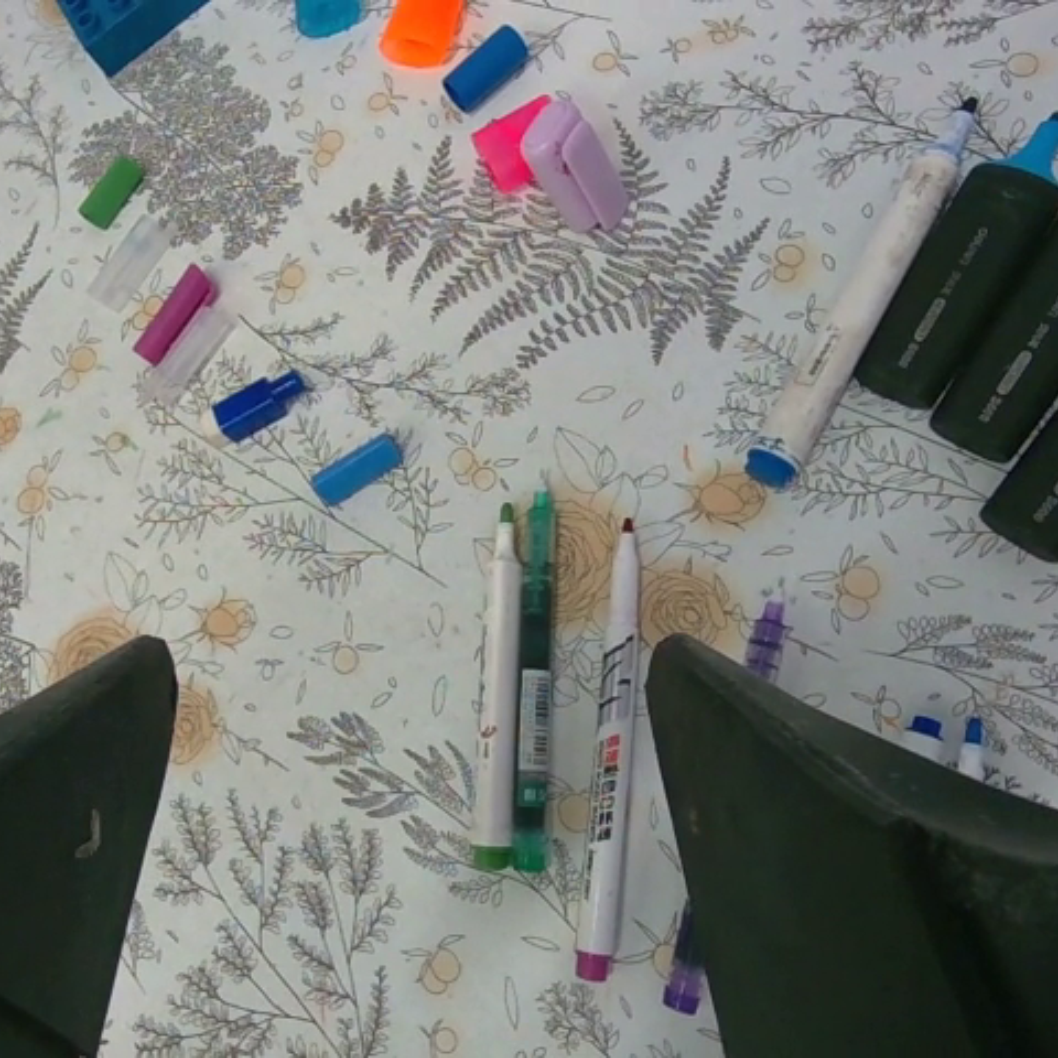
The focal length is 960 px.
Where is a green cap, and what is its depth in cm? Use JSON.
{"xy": [122, 175], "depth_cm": 39.7}
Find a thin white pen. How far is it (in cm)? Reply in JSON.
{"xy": [596, 935], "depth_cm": 26.3}
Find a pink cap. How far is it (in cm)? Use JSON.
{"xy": [499, 137], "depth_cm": 33.8}
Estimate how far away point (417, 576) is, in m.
0.32
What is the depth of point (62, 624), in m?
0.36
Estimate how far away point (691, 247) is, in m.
0.32
